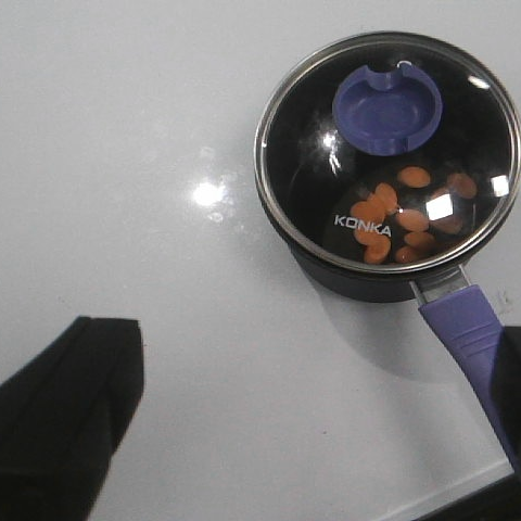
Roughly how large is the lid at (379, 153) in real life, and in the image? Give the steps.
Actual span ≈ 17.1 cm
Edges: (255, 153), (520, 153)
Span in pixels = 520 - 255 = 265 px
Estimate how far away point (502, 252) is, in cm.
40.9
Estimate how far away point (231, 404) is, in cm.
38.8
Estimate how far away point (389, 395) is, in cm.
38.0
